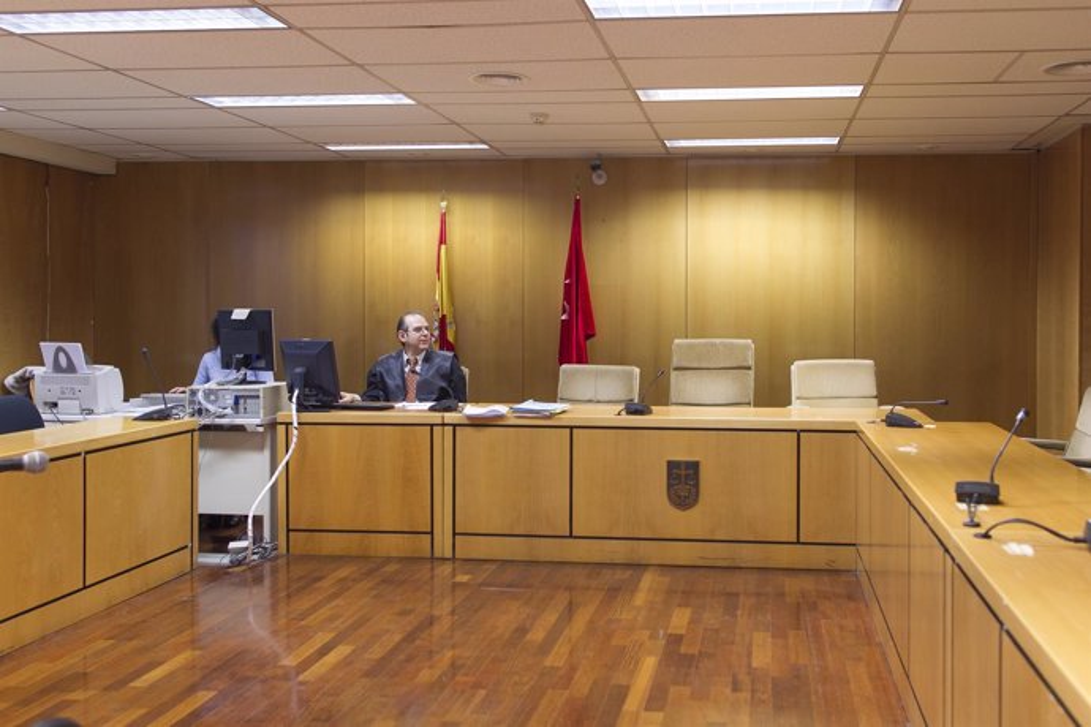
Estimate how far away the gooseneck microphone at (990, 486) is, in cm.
318.1
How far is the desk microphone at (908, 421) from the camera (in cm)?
569.1
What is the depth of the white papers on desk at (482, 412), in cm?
619.1
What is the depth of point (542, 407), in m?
6.234
